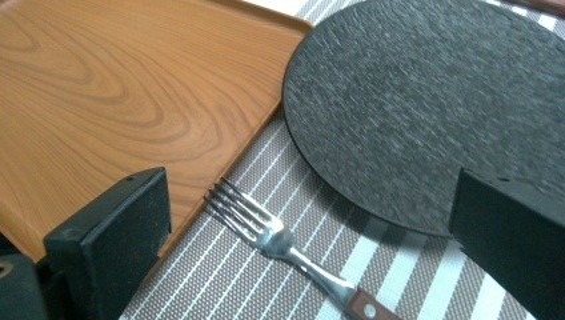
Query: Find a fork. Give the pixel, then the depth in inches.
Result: (280,240), 7 inches
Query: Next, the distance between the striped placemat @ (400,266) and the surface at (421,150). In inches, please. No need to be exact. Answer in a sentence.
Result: The distance is about 3 inches.
